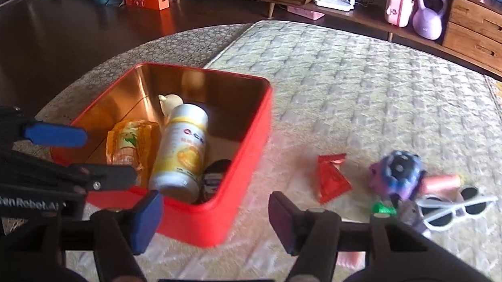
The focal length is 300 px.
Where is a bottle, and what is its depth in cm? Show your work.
Position in the image: (181, 153)
Edge pixels: (159, 146), (204, 156)
Span in pixels = √((204 − 159)² + (156 − 146)²) = 46 px
True span ≈ 4.3 cm
Distance from the camera = focal length × true span / span in pixels = 300 × 4.3 / 46 = 28.0 cm
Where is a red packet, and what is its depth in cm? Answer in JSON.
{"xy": [332, 179], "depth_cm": 27.3}
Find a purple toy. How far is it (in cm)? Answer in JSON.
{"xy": [398, 175], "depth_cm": 23.4}
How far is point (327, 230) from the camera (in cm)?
7.9
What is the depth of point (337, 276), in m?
0.21
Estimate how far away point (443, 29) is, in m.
1.19
